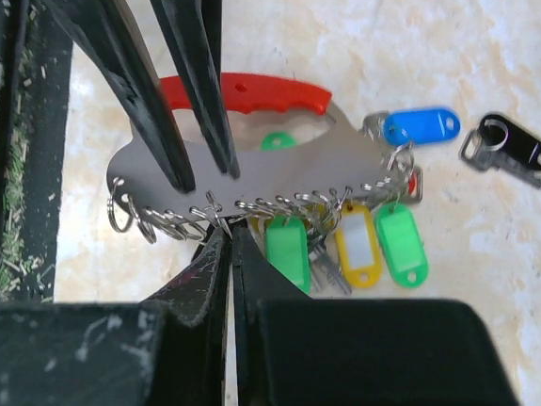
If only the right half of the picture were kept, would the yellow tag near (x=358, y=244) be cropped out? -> no
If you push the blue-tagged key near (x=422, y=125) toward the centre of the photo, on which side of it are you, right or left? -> right
